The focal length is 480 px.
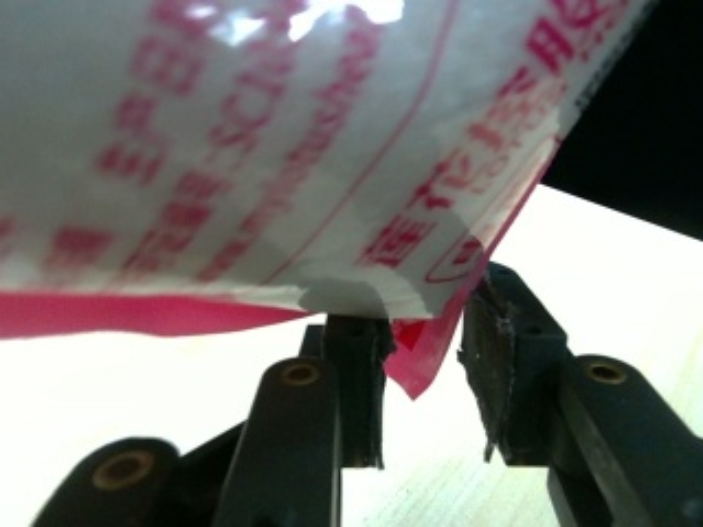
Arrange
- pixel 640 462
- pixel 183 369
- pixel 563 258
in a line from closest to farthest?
pixel 640 462 → pixel 183 369 → pixel 563 258

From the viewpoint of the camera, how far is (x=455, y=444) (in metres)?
0.17

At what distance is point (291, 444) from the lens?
5.8 cm

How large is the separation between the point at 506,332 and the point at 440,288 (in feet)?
0.04

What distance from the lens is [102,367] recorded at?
0.615ft

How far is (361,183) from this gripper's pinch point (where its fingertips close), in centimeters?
6.2

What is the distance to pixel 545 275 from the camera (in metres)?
0.25

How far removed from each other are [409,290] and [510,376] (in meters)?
0.02

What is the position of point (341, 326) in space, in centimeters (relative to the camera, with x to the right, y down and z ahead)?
(-0.2, 1.1, 8.1)

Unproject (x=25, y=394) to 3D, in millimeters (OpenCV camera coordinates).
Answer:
(-115, 46, 176)

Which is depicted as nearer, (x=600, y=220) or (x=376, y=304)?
(x=376, y=304)

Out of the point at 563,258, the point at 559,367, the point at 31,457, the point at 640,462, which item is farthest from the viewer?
the point at 563,258

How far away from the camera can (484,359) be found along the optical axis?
8.9 cm

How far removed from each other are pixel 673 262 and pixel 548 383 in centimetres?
25.3

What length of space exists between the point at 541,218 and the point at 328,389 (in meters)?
0.28

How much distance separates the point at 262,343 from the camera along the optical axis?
0.20 meters

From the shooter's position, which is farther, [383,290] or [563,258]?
[563,258]

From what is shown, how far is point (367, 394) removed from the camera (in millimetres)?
78

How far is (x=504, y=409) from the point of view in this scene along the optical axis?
0.08m

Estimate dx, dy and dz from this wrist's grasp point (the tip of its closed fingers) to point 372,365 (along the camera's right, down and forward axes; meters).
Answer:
(-0.014, 0.009, -0.034)

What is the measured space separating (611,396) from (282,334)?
0.513 feet

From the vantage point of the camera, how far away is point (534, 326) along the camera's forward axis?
0.08 m

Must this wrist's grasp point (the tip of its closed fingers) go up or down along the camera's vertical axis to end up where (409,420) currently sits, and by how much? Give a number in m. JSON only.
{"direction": "down", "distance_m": 0.051}

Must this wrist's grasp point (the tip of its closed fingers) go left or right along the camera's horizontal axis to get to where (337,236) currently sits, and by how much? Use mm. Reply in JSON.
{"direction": "left", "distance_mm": 19}

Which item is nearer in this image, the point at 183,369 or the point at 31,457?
the point at 31,457

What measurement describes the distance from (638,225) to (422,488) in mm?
253

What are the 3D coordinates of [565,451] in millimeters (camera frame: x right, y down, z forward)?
(33, 29, 71)
